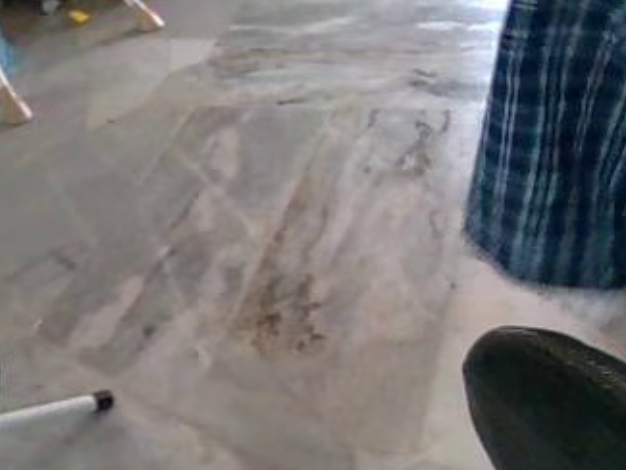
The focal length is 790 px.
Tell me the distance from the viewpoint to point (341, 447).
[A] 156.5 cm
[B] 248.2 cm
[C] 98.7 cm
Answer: [C]
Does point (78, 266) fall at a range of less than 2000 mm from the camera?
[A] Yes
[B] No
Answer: [A]
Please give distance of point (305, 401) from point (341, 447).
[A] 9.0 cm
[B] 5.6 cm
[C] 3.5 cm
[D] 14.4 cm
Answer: [A]
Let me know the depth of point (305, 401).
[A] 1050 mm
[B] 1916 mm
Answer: [A]
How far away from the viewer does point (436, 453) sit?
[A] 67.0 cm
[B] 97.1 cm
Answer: [B]
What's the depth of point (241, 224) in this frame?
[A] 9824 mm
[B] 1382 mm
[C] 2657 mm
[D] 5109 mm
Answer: [B]
